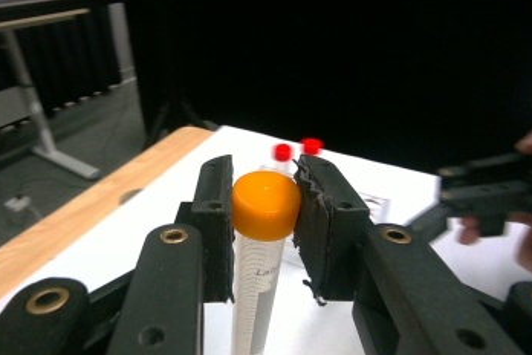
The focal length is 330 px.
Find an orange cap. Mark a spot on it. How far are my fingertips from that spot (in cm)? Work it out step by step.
Where the fingertips would meet: pixel (262, 195), depth ≈ 11.4 cm
Orange cap: pixel (266, 198), depth ≈ 8.9 cm
Forward = object depth - fingertip depth = 8.9 - 11.4 = -2.5 cm
Right of the fingertips ≈ -0.1 cm
Down from the fingertips ≈ -0.1 cm
Straight-line distance = √(forward² + right² + down²) = √((-2.5)² + (-0.1)² + (-0.1)²) = 2.5 cm
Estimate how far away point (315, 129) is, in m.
1.158
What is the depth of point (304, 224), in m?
0.090
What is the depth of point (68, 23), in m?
2.092
